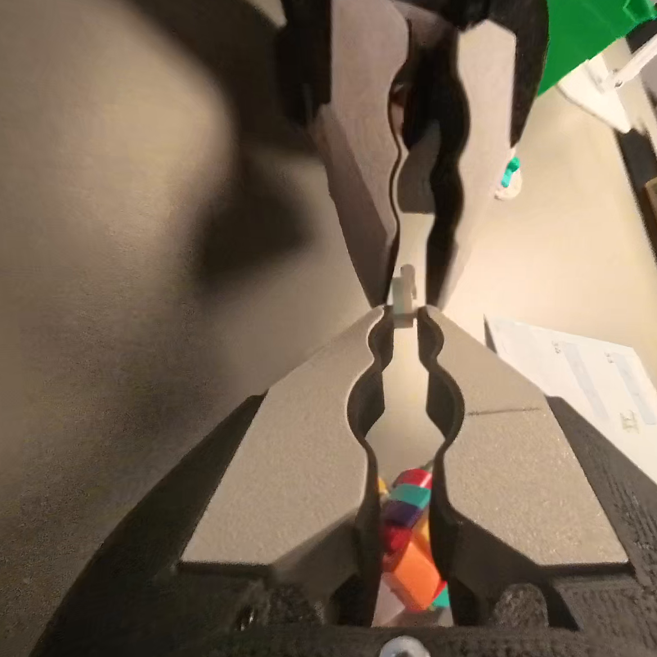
Q: Tell which is farther away: the point at [631, 104] or the point at [9, 188].
A: The point at [631, 104]
Q: Camera distance of the point at [171, 457]? I need it in centimetres.
A: 14.9 cm
Q: From the camera, how far is the point at [328, 304]? I need it in centimetres.
A: 19.9 cm
Q: Seen from the camera, which is farther off, the point at [209, 581] or the point at [25, 327]?
A: The point at [25, 327]
Q: dist the point at [631, 104] to the point at [9, 188]? I need it in centimetres.
A: 69.1 cm
Q: Please estimate how far the point at [25, 327] lies from the point at [171, 457]. I need it in centimetres.
A: 5.4 cm
Q: So how far away from us is the point at [399, 282] in this picture? I need it in centimetres.
A: 14.7 cm
